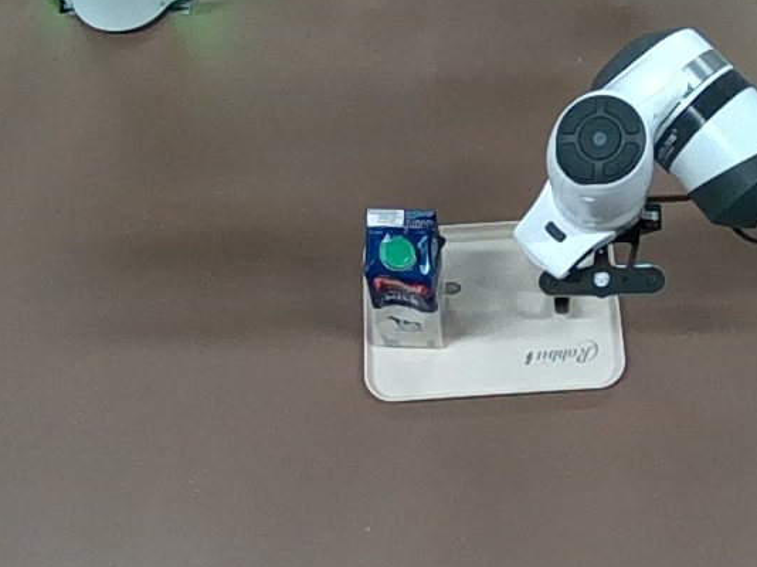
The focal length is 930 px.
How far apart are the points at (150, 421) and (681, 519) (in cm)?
62.0
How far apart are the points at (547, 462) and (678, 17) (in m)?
0.641
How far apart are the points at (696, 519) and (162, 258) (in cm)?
71.6
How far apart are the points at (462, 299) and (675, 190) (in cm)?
30.6
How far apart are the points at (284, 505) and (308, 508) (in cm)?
2.7
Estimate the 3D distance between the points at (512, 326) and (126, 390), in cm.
46.4
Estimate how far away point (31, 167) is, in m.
1.210
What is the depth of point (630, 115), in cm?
69.4
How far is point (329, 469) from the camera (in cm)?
106.7
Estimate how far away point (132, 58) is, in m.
1.275
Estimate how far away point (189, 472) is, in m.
1.071
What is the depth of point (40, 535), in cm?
104.9
